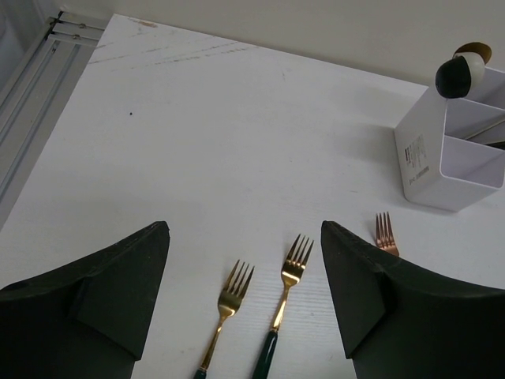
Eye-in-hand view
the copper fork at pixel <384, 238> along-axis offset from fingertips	12.2 centimeters
